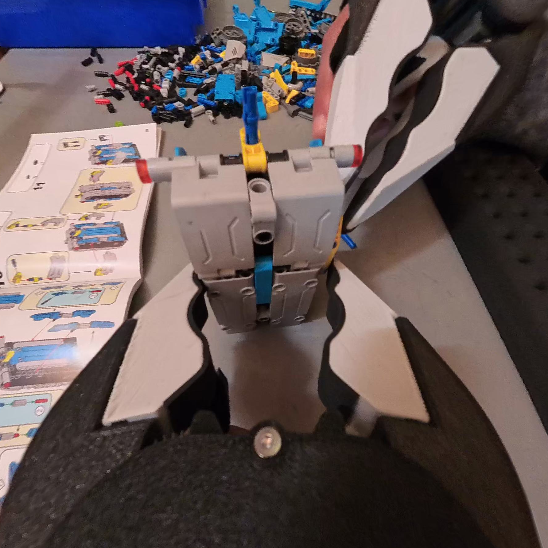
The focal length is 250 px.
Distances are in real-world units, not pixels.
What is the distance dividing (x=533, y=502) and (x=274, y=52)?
51.6cm

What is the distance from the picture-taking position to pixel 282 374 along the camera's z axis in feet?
0.52

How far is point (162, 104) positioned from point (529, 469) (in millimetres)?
441

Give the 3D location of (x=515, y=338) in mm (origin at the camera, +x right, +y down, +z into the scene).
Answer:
(164, 44, 168)

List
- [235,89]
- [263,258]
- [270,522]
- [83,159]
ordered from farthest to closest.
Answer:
1. [235,89]
2. [83,159]
3. [263,258]
4. [270,522]

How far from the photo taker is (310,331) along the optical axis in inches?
6.82

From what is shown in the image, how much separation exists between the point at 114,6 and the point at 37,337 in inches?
16.58

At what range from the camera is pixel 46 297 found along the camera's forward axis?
0.534 ft

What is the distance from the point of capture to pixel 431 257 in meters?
0.21

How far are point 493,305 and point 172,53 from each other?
1.537 ft

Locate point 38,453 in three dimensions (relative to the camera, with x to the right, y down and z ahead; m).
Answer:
(-0.050, 0.039, 0.051)

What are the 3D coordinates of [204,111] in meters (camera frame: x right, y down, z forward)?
(-0.082, -0.189, 0.295)

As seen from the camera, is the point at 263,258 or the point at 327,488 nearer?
the point at 327,488

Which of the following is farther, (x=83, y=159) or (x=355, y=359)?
(x=83, y=159)

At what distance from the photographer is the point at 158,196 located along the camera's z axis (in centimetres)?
22.9

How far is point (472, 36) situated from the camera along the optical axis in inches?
4.75

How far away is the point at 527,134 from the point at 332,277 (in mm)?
256

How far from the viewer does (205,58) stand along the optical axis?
1.131ft

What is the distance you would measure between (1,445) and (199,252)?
158 millimetres

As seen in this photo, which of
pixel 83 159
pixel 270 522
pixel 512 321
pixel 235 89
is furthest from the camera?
pixel 235 89

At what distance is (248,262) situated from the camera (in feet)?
0.33

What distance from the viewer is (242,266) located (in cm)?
10.2

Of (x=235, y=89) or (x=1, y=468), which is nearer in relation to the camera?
(x=1, y=468)
